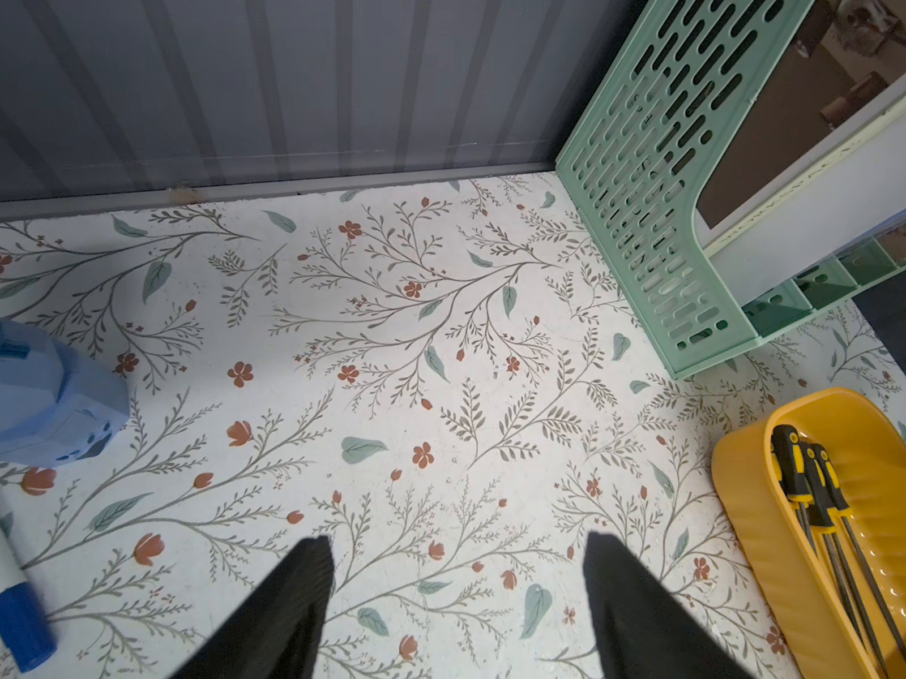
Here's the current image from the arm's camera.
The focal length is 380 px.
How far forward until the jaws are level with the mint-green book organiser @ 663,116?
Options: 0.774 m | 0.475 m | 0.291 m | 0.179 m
0.291 m

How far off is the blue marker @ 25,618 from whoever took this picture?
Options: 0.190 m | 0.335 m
0.190 m

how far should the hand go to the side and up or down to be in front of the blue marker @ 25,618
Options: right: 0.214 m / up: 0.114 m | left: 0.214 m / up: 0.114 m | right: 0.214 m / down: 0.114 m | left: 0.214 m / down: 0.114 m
left: 0.214 m / down: 0.114 m

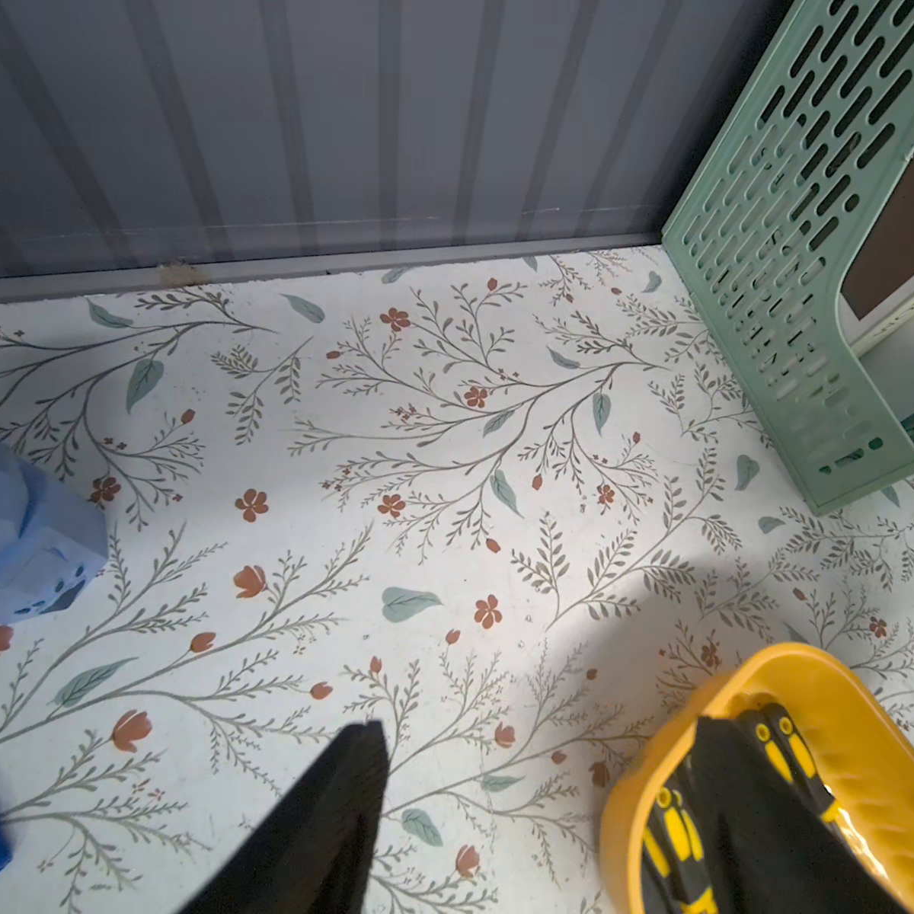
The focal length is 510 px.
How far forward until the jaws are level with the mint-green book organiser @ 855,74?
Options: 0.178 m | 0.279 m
0.279 m

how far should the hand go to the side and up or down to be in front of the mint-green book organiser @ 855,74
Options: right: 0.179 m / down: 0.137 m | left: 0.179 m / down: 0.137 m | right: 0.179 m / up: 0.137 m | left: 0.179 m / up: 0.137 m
right: 0.179 m / up: 0.137 m

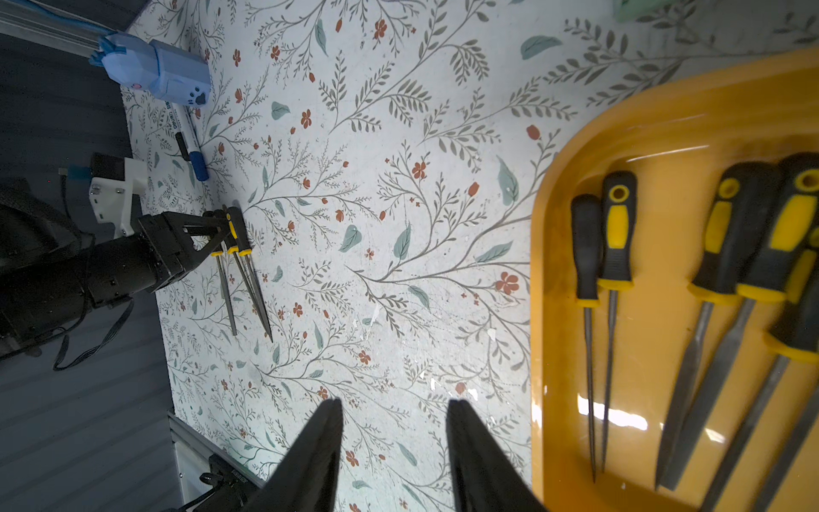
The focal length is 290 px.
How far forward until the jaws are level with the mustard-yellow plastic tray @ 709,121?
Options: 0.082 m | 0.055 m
0.082 m

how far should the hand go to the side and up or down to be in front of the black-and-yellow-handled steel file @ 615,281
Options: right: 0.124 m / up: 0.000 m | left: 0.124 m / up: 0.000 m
right: 0.124 m / up: 0.000 m

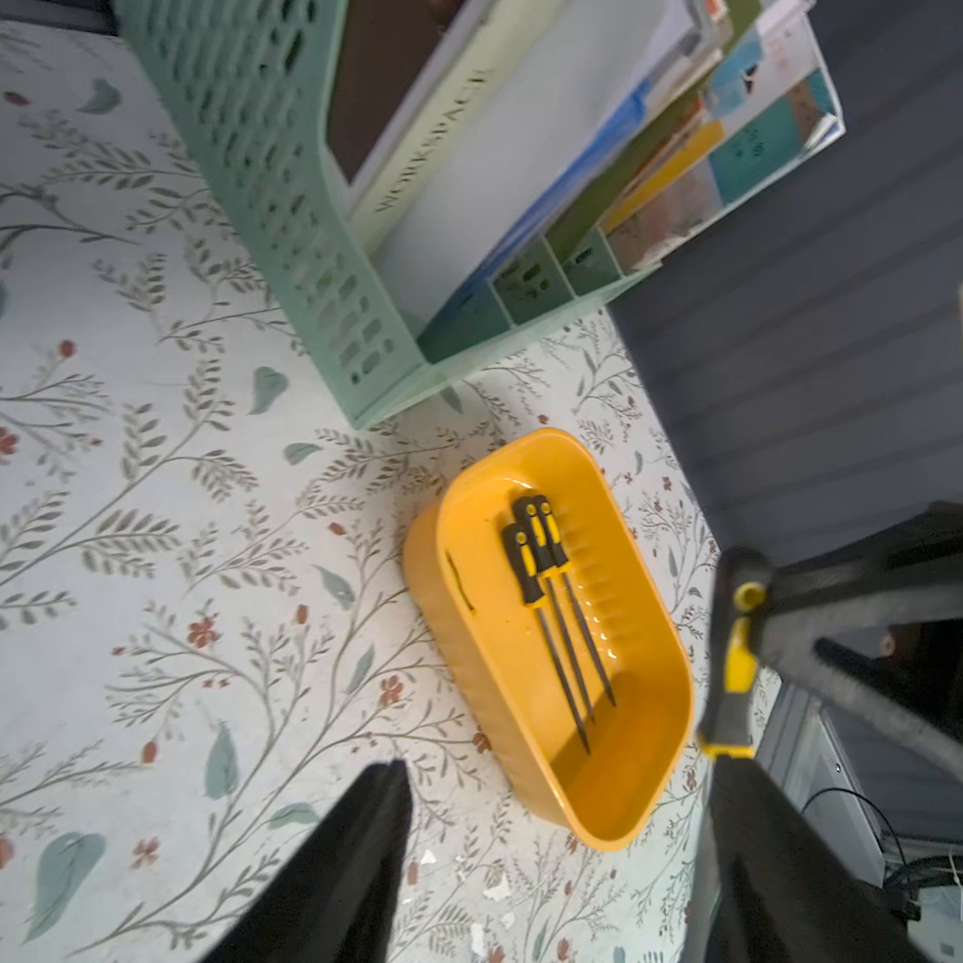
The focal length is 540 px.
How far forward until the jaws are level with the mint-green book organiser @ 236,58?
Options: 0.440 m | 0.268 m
0.268 m

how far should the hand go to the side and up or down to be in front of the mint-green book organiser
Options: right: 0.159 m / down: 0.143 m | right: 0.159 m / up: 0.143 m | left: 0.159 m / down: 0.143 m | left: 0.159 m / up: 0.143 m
left: 0.159 m / up: 0.143 m

